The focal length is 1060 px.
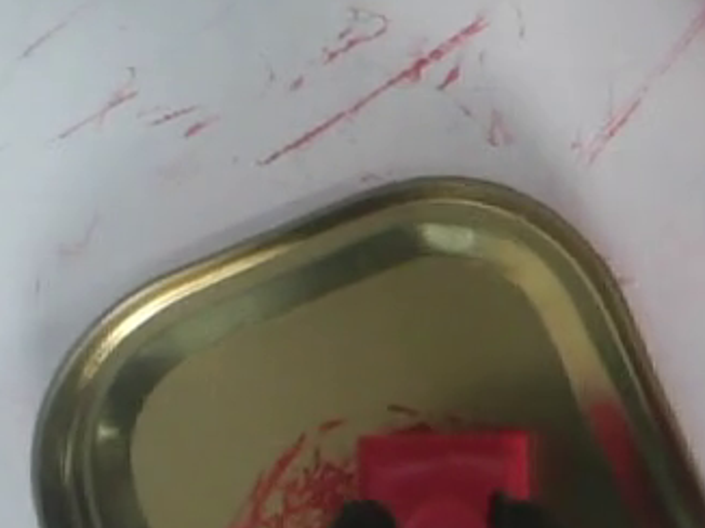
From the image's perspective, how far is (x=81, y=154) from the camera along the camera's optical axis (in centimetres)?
17.1

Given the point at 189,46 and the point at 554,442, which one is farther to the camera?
the point at 189,46

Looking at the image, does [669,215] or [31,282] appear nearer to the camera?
[669,215]

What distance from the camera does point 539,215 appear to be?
15.1 cm

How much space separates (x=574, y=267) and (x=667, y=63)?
0.03 m

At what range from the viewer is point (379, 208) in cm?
15.3

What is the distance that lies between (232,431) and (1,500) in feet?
0.13

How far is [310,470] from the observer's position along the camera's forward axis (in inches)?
6.07

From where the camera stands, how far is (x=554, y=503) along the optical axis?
145mm

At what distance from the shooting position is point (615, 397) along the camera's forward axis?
0.475 feet

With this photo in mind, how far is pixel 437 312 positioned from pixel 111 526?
5.6 cm

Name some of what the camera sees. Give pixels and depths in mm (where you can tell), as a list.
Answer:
- gold-coloured tin lid [126, 453]: 158 mm
- red stamp [446, 496]

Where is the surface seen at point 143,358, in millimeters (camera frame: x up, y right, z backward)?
(-14, -30, -157)

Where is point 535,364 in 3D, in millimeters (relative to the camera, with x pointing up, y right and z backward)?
(-14, 26, -149)

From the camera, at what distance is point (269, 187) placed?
0.16 metres

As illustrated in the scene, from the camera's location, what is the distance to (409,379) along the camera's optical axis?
15.3 centimetres

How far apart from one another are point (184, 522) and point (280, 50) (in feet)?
0.24
